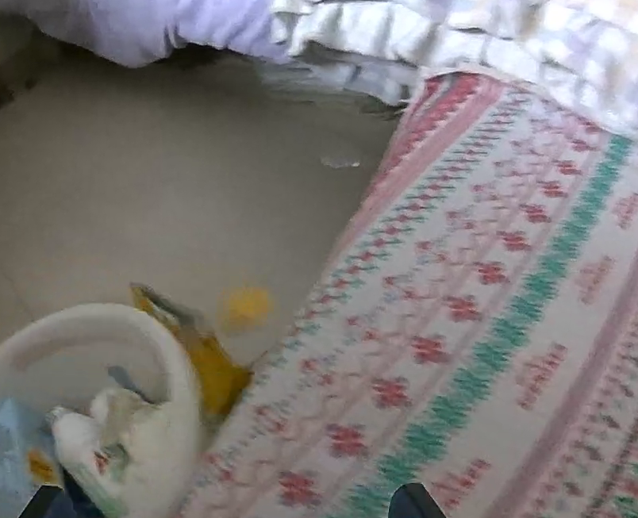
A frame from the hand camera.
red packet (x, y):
not found
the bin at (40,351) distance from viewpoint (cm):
27.1
